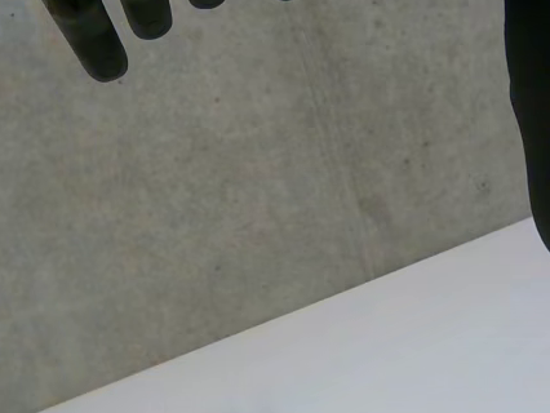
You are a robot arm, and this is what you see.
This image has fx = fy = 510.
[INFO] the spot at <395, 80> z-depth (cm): 71
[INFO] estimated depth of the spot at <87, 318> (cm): 69
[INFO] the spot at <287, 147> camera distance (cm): 70
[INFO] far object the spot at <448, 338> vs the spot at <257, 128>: spot at <257, 128>
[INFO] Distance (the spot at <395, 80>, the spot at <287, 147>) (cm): 18
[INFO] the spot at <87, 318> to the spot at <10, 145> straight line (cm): 24
